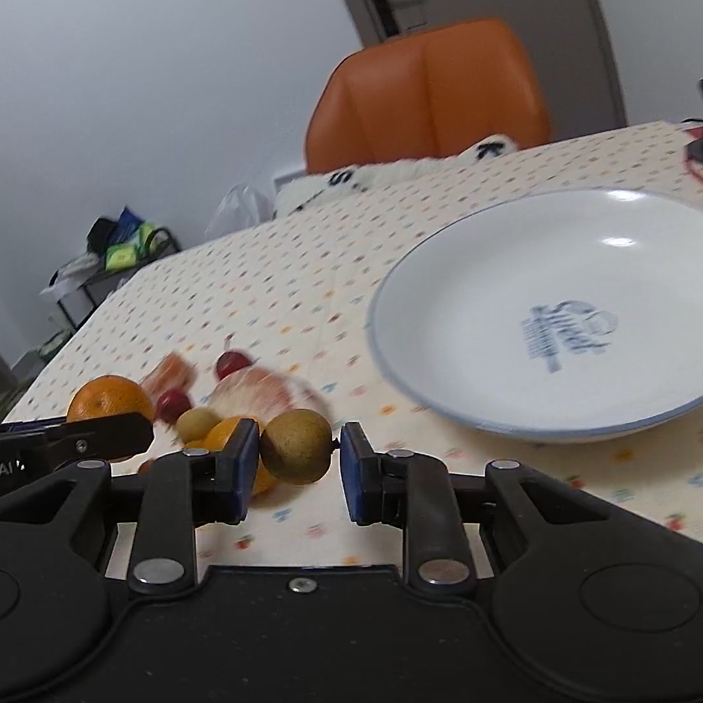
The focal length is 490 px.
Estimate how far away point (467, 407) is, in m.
0.20
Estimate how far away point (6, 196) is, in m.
2.06
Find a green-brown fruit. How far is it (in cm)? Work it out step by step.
Pixel: (297, 439)
Opposite edges: (296, 409), (296, 483)
Size in the image = 483 - 409 = 74 px
True size ≈ 2.1 cm
Distance = focal length × true size / size in the image = 490 × 2.1 / 74 = 13.9 cm
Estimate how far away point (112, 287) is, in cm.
210.7
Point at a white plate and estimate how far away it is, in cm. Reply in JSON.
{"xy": [565, 316], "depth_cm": 23.5}
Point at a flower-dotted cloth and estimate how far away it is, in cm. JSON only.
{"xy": [286, 283], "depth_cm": 41.8}
